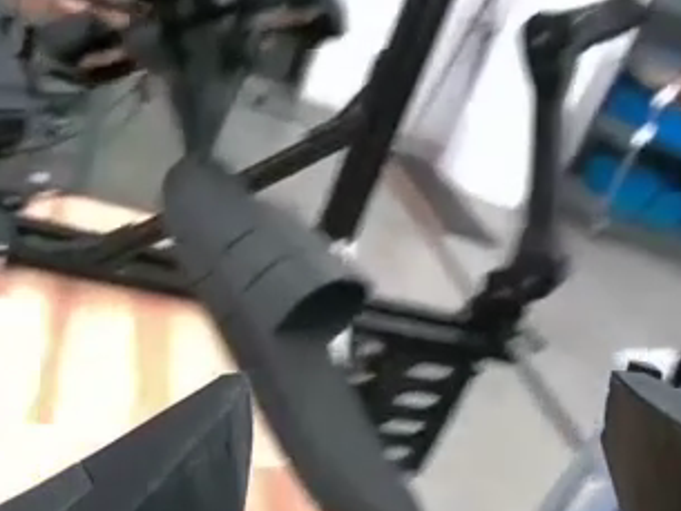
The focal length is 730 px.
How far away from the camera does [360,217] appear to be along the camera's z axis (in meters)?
0.755

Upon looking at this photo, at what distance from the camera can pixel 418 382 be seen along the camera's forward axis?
0.862 meters

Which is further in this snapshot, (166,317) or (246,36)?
(166,317)

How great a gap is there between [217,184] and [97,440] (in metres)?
0.233

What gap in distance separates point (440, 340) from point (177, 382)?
0.339 metres

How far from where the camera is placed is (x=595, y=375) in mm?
3287

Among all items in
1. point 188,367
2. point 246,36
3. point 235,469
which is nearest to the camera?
point 235,469

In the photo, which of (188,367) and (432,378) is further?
(432,378)

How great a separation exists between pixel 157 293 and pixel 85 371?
16.2 centimetres

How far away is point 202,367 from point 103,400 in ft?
0.356

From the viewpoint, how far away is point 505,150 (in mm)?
4966

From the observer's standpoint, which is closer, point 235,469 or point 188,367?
point 235,469

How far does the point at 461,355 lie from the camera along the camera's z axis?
863 millimetres

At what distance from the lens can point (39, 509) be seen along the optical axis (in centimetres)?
6.5

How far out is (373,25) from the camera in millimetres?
5005

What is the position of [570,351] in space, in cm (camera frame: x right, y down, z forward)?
(111.5, 46.6, 344.8)

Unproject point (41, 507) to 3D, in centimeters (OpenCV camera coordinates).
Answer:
(-2.7, 2.3, 6.5)

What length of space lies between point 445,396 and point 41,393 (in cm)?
48.7

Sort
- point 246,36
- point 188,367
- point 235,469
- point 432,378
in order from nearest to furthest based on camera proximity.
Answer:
point 235,469 → point 246,36 → point 188,367 → point 432,378

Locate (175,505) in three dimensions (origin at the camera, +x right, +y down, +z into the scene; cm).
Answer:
(-1.7, 2.6, 7.4)

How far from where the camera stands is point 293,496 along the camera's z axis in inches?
21.75

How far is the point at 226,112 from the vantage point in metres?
0.461

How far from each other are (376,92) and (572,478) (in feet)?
3.347
